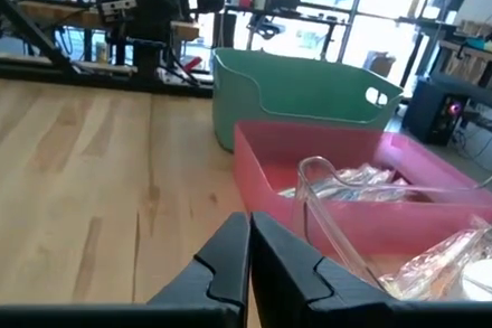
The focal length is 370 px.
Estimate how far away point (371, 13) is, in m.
4.24
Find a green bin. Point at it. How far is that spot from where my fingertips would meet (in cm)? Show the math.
Where the fingertips would meet: pixel (257, 230), depth ≈ 10.9 cm
Green bin: pixel (272, 87), depth ≈ 64.6 cm
Ahead = object depth − fingertip depth = 64.6 − 10.9 = 53.7 cm
Right of the fingertips ≈ 7.8 cm
Down from the fingertips ≈ -16.0 cm
Total distance = √(ahead² + right² + down²) = √(53.7² + 7.8² + (-16.0)²) = 56.6 cm
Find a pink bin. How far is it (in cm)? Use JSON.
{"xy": [388, 227], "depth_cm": 35.4}
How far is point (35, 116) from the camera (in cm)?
54.1
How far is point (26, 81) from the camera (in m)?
0.68
